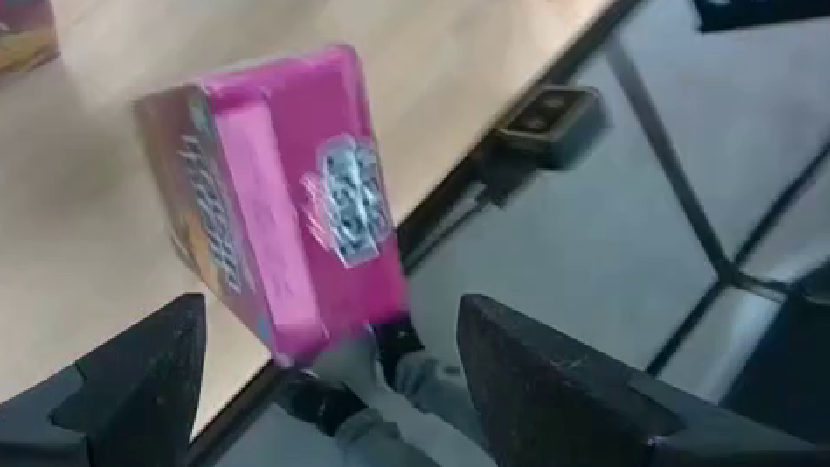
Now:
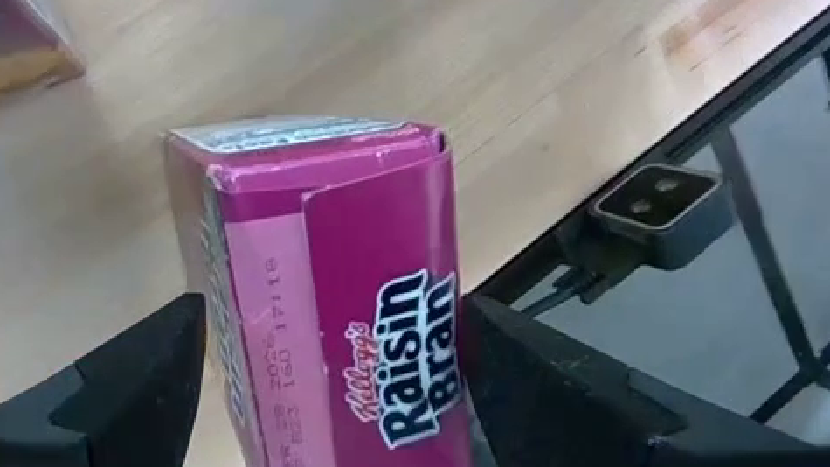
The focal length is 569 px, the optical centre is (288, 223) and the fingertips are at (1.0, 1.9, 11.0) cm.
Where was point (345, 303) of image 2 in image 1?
[301, 163]
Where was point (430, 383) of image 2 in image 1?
[368, 219]
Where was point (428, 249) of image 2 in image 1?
[353, 123]
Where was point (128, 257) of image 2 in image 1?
[113, 211]
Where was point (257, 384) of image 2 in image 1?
[246, 235]
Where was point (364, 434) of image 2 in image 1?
[327, 258]
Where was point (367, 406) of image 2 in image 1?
[327, 237]
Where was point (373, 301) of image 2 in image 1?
[320, 161]
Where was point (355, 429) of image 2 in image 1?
[321, 255]
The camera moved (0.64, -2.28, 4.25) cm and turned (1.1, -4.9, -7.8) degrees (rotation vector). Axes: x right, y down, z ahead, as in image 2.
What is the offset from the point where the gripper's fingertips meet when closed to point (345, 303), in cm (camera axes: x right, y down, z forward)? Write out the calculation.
In image 1: (301, 163)
Lens distortion: small
Corrected for the turn = (301, 163) rotated by (-1.1, 4.9, 7.8) degrees = (357, 179)
Shift in y = 179 - 303 = -124 px
Pixels from centre = 179 - 223 = -44 px
Depth = (focal length · move down - pixels from centre · move ahead) / shift = (569 · (-2.28) - (-44) · 4.25) / (-124) = (-1297.32 - (-187)) / (-124) = -1110.32 / (-124) = 9.0 cm
Right of the camera = (x - centre x) · depth / focal length = (345 - 288) · 9.0 / 569 = 0.9 cm
Down from the camera = (y - centre y) · depth / focal length = (303 - 223) · 9.0 / 569 = 1.3 cm
Offset = (right, down, depth) - fingertips = (0.9, 1.3, 9.0) - (1.0, 1.9, 11.0) = (-0.1, -0.6, -2.0) cm
Would closing now pinch that exact spot? maybe
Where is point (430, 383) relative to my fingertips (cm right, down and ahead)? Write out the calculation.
In image 1: (368, 219)
Lens distortion: small
Corrected for the turn = (368, 219) rotated by (-1.1, 4.9, 7.8) degrees = (417, 244)
Shift in y = 244 - 383 = -139 px
Pixels from centre = 244 - 223 = 21 px
Depth = (focal length · move down - pixels from centre · move ahead) / shift = (569 · (-2.28) - 21 · 4.25) / (-139) = (-1297.32 - 89.25) / (-139) = -1386.57 / (-139) = 10.0 cm
Right of the camera = (x - centre x) · depth / focal length = (430 - 288) · 10.0 / 569 = 2.5 cm
Down from the camera = (y - centre y) · depth / focal length = (383 - 223) · 10.0 / 569 = 2.8 cm
Offset = (right, down, depth) - fingertips = (2.5, 2.8, 10.0) - (1.0, 1.9, 11.0) = (1.5, 0.9, -1.0) cm
Would closing now pinch that exact spot? yes
